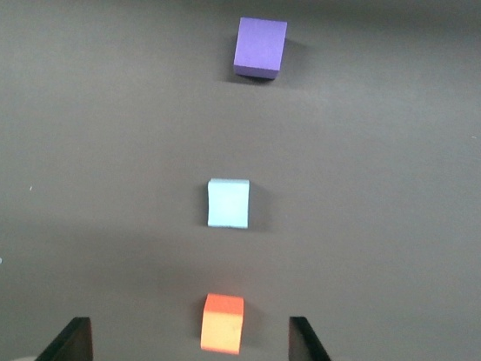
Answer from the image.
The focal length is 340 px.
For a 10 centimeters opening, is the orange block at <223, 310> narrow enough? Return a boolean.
True
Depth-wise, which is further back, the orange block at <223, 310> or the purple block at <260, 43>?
orange block
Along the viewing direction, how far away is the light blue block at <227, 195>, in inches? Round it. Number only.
19
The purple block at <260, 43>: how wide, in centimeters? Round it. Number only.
6
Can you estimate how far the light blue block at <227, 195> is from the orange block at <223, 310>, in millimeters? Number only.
189
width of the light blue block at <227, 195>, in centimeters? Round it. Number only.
6
